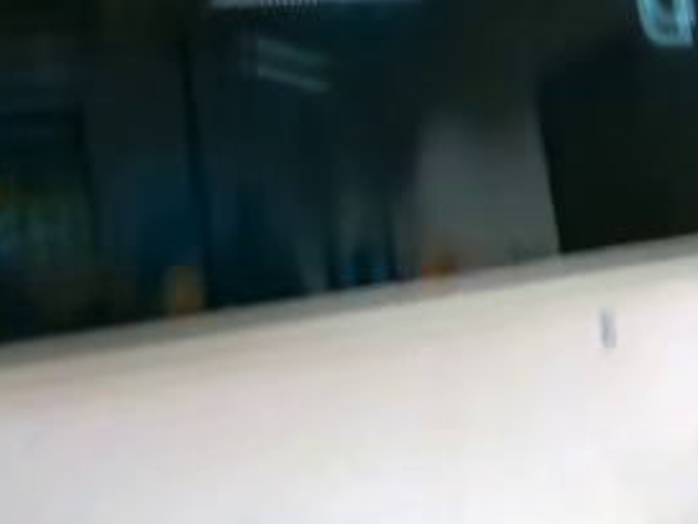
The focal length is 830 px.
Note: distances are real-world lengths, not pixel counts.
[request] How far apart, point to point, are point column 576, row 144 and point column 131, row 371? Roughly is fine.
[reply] About 17 inches
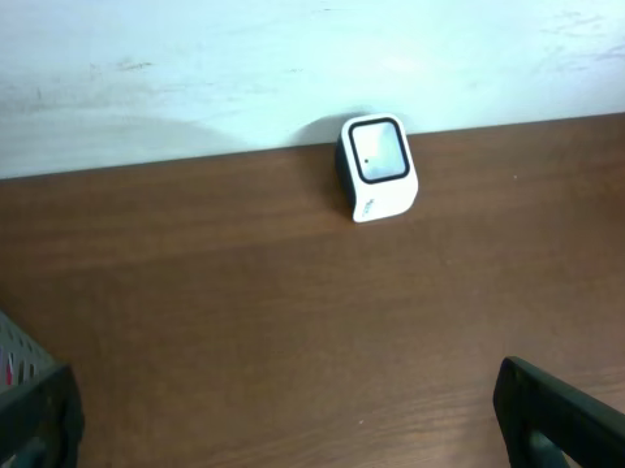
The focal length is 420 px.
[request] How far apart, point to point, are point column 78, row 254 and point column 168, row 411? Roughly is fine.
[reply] About 9 inches
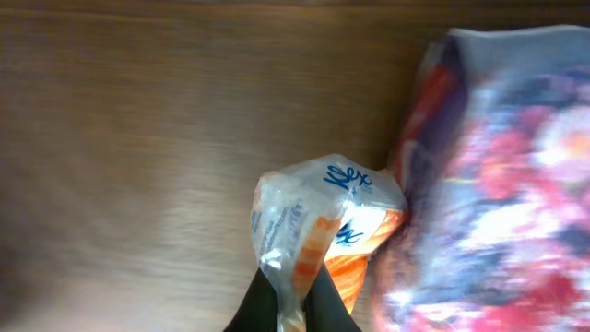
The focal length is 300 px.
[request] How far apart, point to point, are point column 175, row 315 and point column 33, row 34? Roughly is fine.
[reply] About 7 inches
